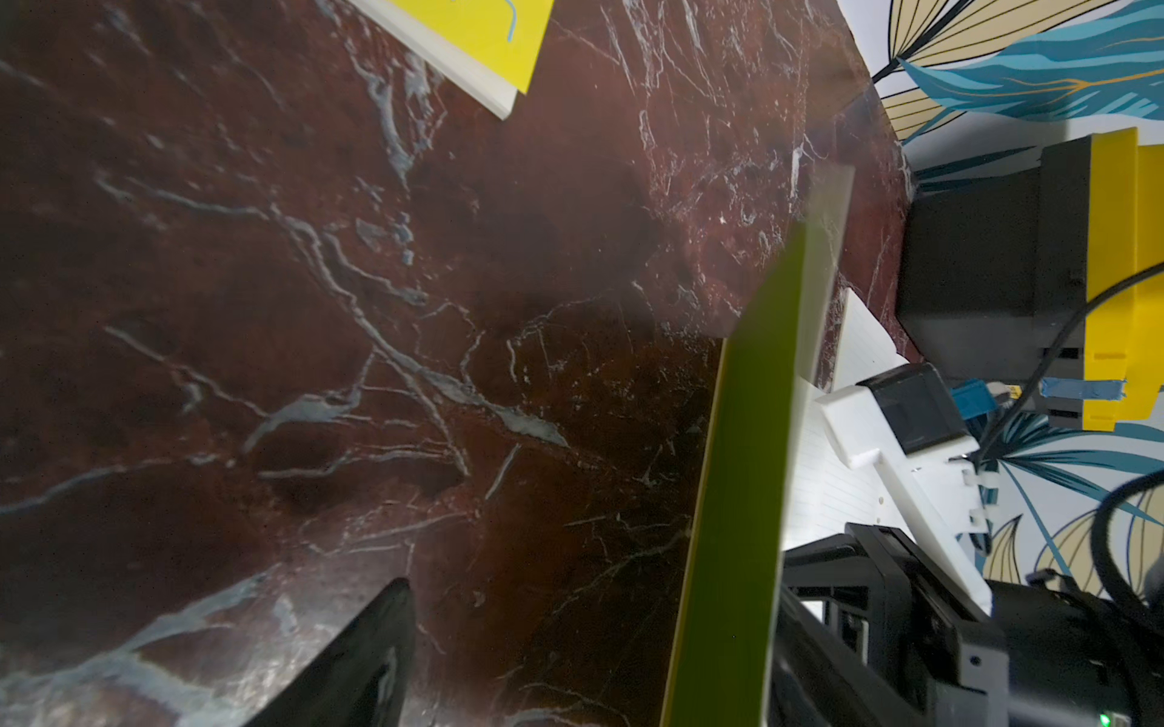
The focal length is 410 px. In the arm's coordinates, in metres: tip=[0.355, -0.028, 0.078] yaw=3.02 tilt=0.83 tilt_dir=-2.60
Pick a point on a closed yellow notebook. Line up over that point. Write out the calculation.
Closed yellow notebook: pixel (479, 43)
Where the gripper would land: (467, 519)
Gap right in the picture: about -0.003 m
Gap up in the picture: about 0.143 m
Picture right, in the arm's axes = (cos(yaw), sin(yaw)) = (cos(3.02), sin(3.02)) = (-0.993, 0.121)
Picture up, in the arm's axes = (-sin(yaw), cos(yaw)) = (-0.121, -0.993)
Move = gap right * picture right + gap up * picture up = -0.003 * (-0.993, 0.121) + 0.143 * (-0.121, -0.993) = (-0.014, -0.142) m
Goal = tip + move = (0.355, -0.028) + (-0.014, -0.142) = (0.341, -0.170) m
Length of the move = sqrt((-0.014)^2 + (-0.142)^2) = 0.143 m
Lined up already (within 0.02 m)? 0.143 >= 0.02, so no
